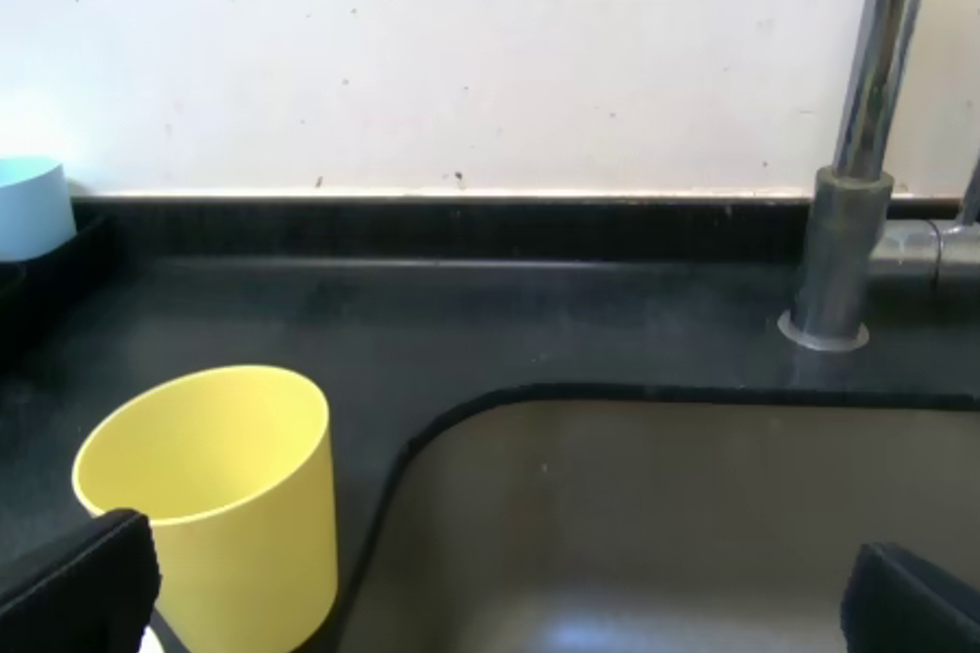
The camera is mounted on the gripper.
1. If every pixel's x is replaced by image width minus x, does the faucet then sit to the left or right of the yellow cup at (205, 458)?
left
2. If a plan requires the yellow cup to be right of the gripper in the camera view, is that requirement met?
no
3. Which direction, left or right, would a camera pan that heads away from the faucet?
left
